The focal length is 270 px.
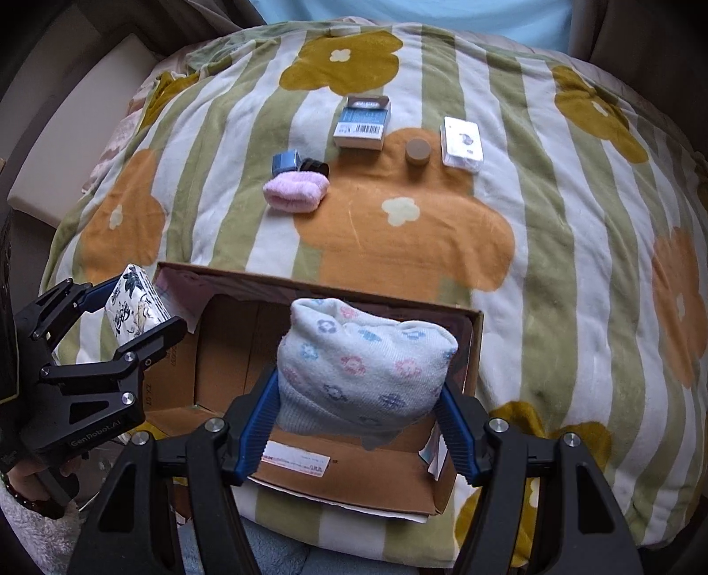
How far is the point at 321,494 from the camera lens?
0.572 ft

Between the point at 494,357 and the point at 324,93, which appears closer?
the point at 494,357

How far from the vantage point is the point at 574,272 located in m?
0.243

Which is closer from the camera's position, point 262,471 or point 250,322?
point 262,471

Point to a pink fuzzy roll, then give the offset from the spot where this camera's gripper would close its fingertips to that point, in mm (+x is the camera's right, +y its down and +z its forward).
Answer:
(295, 191), offset (-73, -172, 181)

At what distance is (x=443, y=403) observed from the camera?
95 millimetres

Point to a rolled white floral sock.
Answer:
(363,358)

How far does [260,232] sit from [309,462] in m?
0.283

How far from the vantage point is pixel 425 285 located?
285mm

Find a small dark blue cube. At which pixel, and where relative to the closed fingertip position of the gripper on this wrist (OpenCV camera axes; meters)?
(286, 162), offset (-0.095, -0.233, 0.209)

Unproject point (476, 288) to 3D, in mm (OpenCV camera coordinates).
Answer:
(130, -14, 266)

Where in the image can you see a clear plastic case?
(463, 143)

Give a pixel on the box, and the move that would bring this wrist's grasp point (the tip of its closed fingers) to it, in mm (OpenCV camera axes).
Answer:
[230,345], offset (-152, 17, 177)

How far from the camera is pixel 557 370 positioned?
0.219m

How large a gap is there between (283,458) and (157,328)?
6.35 inches

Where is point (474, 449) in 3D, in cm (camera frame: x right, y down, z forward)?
(3.6, 4.4, 6.7)

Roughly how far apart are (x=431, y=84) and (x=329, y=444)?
548mm

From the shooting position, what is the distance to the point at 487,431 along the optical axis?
7.1 cm

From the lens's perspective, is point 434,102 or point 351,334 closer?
point 351,334

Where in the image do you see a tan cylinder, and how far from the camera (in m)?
(417, 153), 0.300 m

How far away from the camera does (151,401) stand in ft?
0.749

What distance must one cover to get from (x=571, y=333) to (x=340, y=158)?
14.77 inches

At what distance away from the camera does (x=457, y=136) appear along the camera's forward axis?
29.1 cm
